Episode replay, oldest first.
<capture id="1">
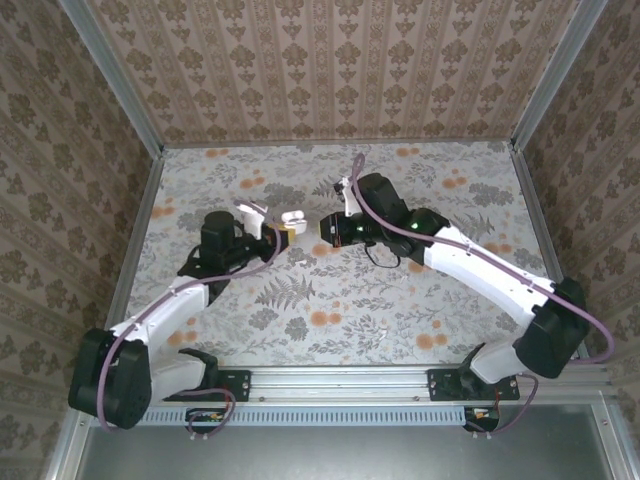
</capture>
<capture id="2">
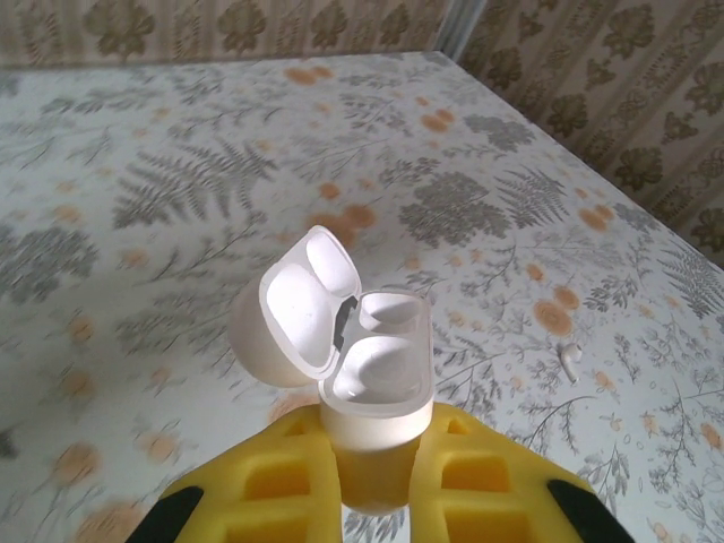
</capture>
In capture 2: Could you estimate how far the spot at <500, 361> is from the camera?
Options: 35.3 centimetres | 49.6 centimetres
35.3 centimetres
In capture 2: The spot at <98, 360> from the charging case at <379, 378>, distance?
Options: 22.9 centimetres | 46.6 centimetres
22.9 centimetres
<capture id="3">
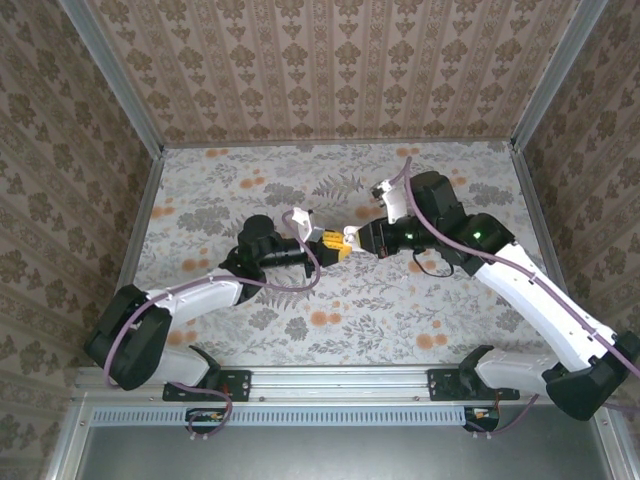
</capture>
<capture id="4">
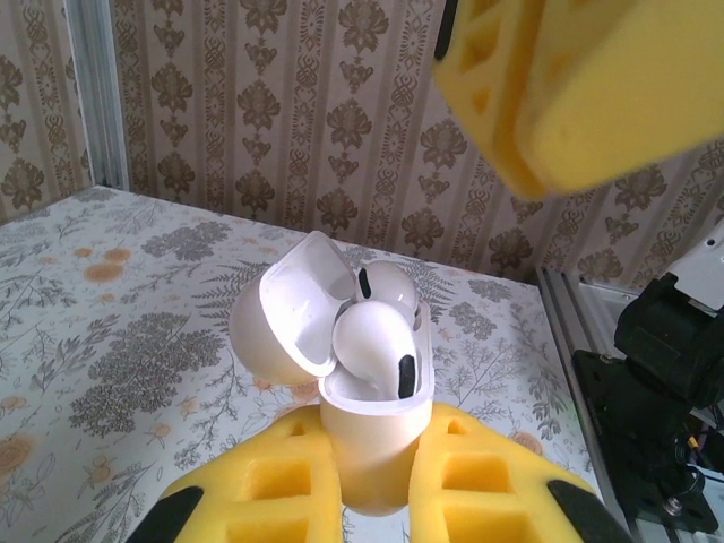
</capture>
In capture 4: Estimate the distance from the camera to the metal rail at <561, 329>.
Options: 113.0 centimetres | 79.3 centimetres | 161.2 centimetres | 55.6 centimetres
55.6 centimetres
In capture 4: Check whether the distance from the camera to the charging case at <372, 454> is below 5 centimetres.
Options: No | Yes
No
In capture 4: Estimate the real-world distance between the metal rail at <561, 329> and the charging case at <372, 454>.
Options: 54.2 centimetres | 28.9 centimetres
54.2 centimetres
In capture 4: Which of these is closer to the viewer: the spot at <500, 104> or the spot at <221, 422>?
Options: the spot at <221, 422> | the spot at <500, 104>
the spot at <500, 104>
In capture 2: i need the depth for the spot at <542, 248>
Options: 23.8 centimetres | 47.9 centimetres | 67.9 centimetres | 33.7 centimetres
47.9 centimetres
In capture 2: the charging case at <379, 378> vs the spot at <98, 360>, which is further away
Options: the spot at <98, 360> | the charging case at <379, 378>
the spot at <98, 360>
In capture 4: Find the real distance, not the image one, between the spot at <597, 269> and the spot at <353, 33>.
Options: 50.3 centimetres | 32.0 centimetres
50.3 centimetres
